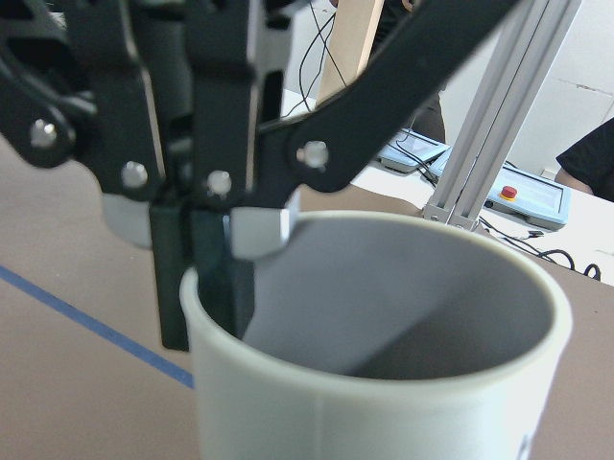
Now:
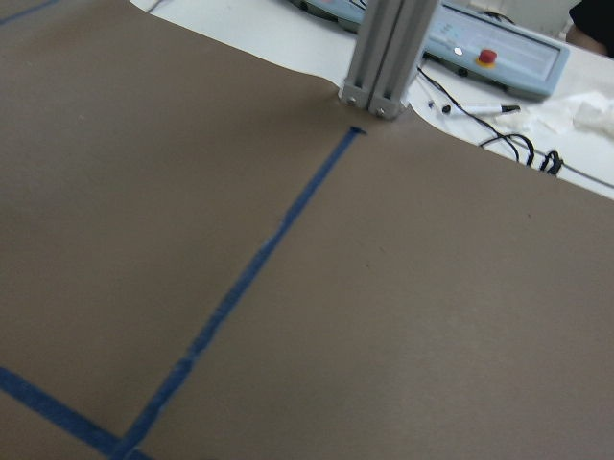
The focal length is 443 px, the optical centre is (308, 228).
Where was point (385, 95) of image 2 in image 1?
[463, 214]
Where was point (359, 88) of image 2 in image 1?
[441, 208]
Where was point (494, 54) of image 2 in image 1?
[515, 190]
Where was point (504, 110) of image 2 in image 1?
[531, 235]
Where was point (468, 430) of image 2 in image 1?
out of view
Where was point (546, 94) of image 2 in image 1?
[562, 223]
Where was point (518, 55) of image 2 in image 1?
[531, 192]
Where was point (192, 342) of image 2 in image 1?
hidden
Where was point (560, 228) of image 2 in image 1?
out of view
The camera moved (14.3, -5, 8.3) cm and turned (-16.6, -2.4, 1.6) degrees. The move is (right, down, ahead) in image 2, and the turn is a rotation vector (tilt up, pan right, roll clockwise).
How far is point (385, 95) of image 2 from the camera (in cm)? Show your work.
In image 1: (463, 214)
Lens distortion: small
With the camera's turn undone = (463, 214) rotated by (16.6, 2.4, -1.6) degrees = (491, 74)
Parallax in x = 491 − 385 = 106 px
Pixels from centre = 491 − 308 = 183 px
Depth = (focal length × move right − pixels from centre × move ahead) / parallax = (443 × 14.3 − 183 × 8.3) / 106 = (6334.9 − 1518.9) / 106 = 4816 / 106 = 45.4 cm
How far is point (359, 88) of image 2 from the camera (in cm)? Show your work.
In image 1: (441, 208)
Lens distortion: small
With the camera's turn undone = (441, 208) rotated by (16.6, 2.4, -1.6) degrees = (468, 68)
Parallax in x = 468 − 359 = 109 px
Pixels from centre = 468 − 308 = 160 px
Depth = (focal length × move right − pixels from centre × move ahead) / parallax = (443 × 14.3 − 160 × 8.3) / 109 = (6334.9 − 1328) / 109 = 5006.9 / 109 = 45.9 cm
